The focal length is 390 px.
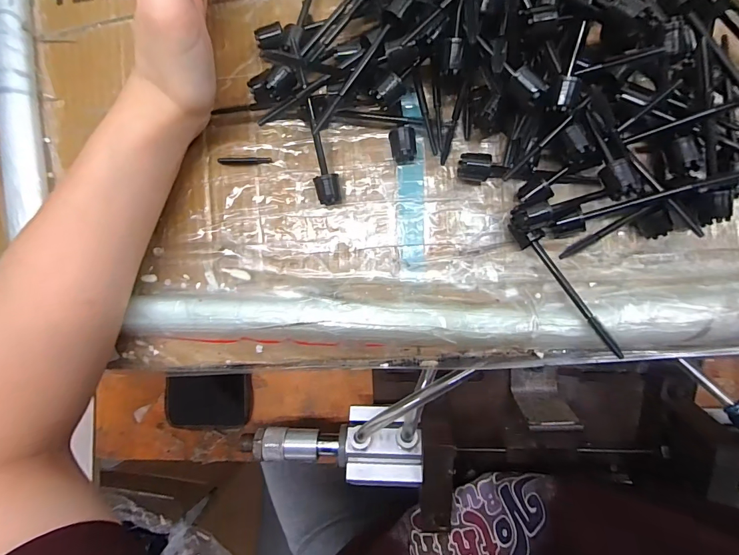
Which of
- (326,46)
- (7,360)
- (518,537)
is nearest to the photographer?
(7,360)

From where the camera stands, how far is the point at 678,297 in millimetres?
203

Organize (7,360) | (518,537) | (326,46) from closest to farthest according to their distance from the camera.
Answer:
(7,360)
(326,46)
(518,537)

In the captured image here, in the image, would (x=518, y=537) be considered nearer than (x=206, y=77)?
No

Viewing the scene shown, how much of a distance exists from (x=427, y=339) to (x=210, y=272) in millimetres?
135

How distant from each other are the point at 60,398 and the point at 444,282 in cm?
21.2

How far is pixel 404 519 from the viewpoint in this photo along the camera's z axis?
272mm

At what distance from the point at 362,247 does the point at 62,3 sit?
253 millimetres

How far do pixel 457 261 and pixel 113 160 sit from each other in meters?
0.187

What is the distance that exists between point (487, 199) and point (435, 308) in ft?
0.237

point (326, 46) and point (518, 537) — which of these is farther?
point (518, 537)

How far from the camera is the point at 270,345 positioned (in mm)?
231

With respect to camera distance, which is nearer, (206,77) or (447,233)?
(206,77)

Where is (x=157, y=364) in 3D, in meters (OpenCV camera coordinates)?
(-0.134, 0.055, 0.246)

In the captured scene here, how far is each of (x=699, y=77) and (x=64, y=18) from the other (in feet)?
1.211

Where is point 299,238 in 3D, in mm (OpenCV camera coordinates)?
(-42, -24, 235)

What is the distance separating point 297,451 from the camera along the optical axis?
29.3 cm

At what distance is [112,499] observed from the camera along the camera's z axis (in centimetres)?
64.0

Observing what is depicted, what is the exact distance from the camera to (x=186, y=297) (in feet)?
0.755

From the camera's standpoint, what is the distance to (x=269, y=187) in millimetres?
238

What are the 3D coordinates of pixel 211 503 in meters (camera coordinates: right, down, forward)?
(-0.311, 0.444, 0.764)

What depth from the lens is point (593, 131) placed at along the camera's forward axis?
7.84 inches

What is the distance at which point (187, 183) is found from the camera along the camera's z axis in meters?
0.242
